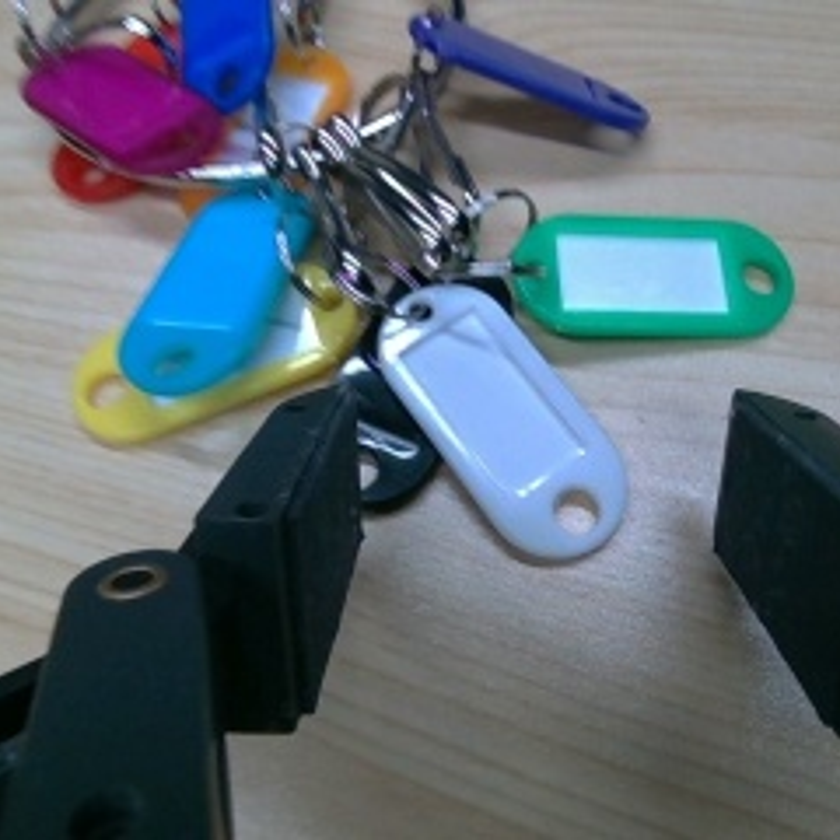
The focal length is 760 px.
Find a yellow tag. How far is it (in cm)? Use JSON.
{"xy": [127, 418], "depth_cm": 12.1}
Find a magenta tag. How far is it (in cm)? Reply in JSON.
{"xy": [110, 103], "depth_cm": 13.9}
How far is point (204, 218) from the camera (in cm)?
13.1
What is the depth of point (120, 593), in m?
0.06
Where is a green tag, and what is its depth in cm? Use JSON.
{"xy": [621, 274], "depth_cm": 12.7}
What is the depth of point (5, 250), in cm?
13.9
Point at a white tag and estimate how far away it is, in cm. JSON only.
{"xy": [526, 449], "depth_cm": 11.3}
